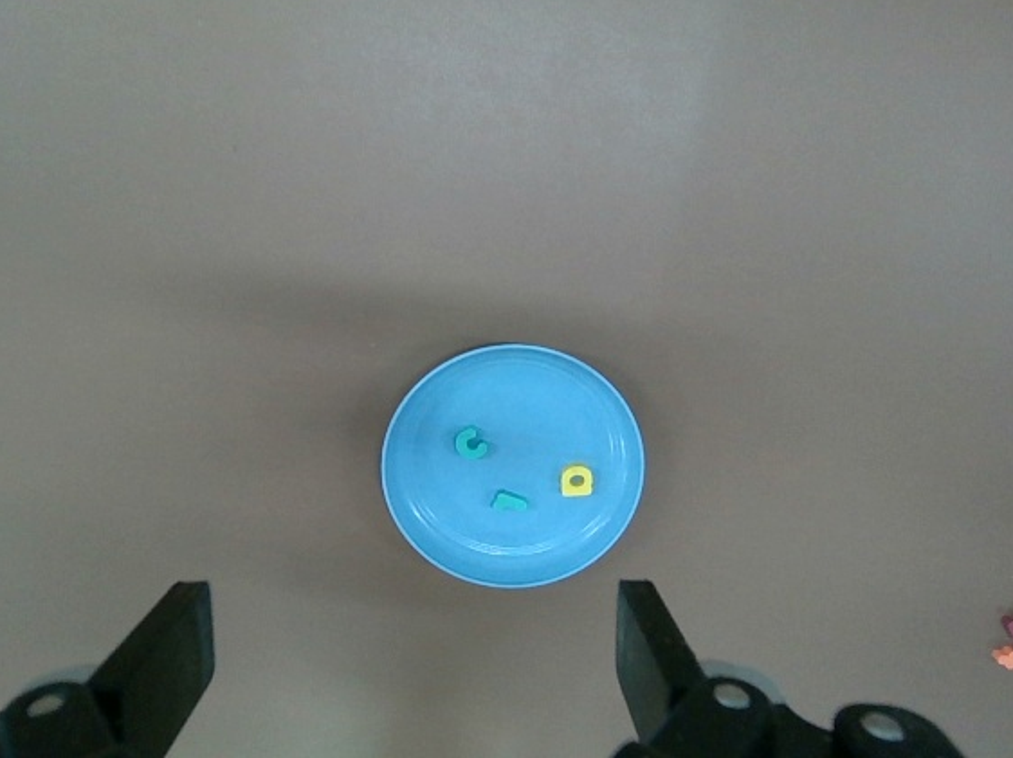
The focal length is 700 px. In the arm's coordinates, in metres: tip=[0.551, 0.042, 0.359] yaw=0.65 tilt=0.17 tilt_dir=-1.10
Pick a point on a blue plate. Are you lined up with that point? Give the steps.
Blue plate: at (446, 515)
Spot straight below the gripper: (460, 292)
Offset right in the image ≈ -0.013 m
Offset up in the image ≈ -0.176 m
Image right, in the arm's axes = (cos(yaw), sin(yaw)) = (cos(0.65), sin(0.65)) = (0.796, 0.605)
Image up, in the arm's axes = (-sin(yaw), cos(yaw)) = (-0.605, 0.796)
Move = offset right · image right + offset up · image up = -0.013 · (0.796, 0.605) + (-0.176) · (-0.605, 0.796) = (0.096, -0.148) m
Target = tip + move = (0.551, 0.042) + (0.096, -0.148) = (0.647, -0.106) m
Length of the move = √(0.096² + (-0.148)²) = 0.176 m
Lined up (within 0.02 m)? 0.176 ≥ 0.02, so no
